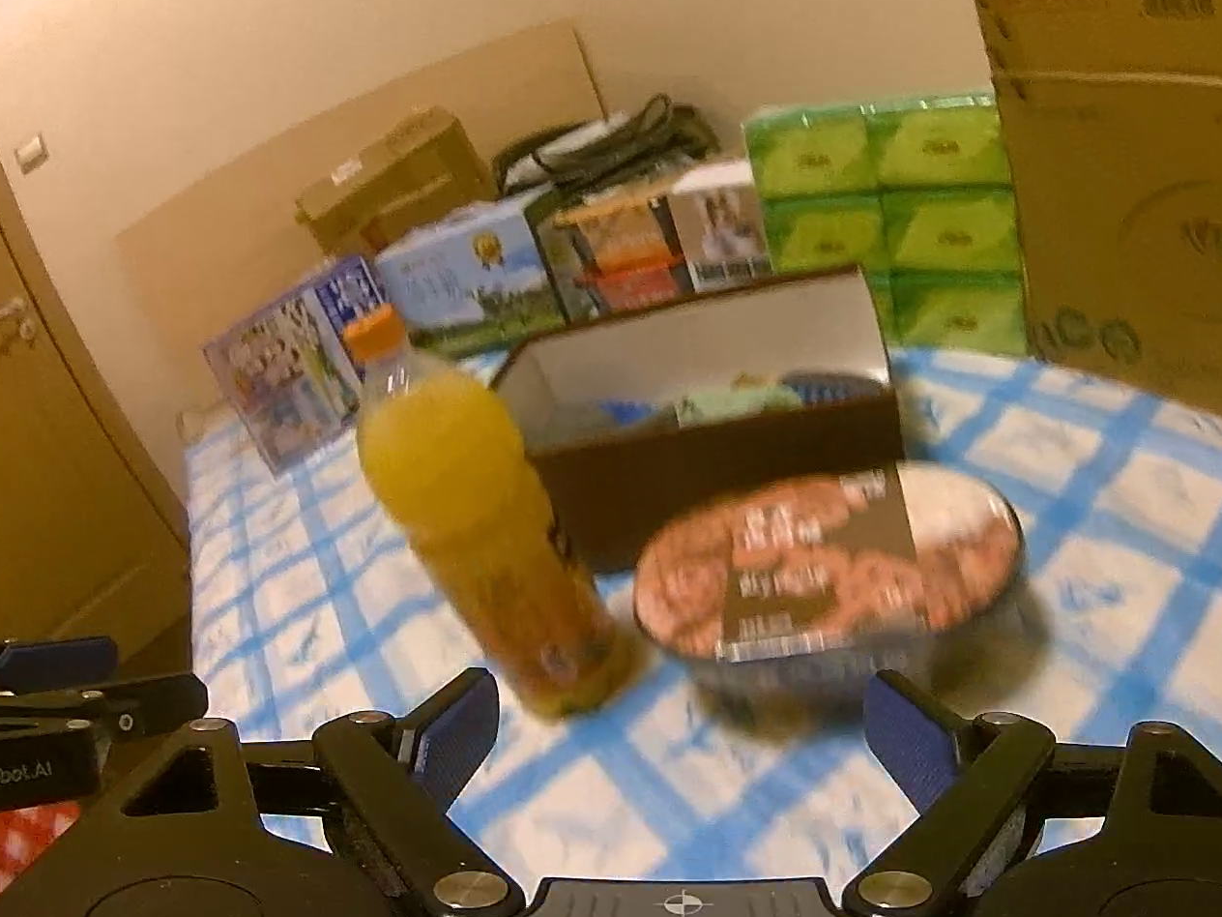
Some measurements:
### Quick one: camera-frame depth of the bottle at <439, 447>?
35.1 centimetres

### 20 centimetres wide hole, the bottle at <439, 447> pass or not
Yes

